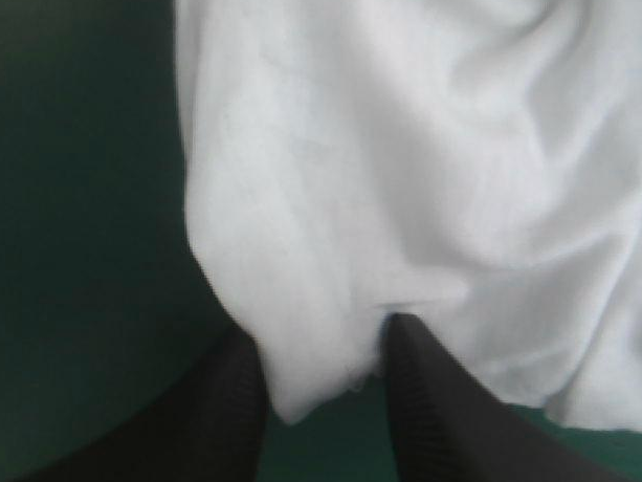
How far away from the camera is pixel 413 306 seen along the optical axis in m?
0.12

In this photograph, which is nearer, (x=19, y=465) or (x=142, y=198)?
(x=142, y=198)

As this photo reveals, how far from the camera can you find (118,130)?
0.314 ft

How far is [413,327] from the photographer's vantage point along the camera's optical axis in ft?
0.36

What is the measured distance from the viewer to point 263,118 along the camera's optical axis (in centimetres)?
9.9

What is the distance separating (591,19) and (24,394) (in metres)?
0.14

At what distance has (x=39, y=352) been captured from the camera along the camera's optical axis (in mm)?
116

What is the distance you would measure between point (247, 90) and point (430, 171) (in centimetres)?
3.9

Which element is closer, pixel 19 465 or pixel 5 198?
pixel 5 198

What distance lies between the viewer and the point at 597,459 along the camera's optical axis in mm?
128

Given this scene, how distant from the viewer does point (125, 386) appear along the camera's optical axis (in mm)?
119

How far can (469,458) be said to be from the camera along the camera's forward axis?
0.07 m

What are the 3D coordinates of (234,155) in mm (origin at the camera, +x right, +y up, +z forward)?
(-17, 16, 99)

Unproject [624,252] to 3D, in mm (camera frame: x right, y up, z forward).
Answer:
(62, -2, 107)

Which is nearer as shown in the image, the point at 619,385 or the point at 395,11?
the point at 395,11

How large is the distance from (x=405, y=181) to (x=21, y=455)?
112 mm

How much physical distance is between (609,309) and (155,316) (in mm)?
97

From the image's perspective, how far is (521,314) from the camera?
113 mm

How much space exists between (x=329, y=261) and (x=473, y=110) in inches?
1.67

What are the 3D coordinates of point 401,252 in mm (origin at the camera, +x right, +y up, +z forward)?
(17, -2, 111)
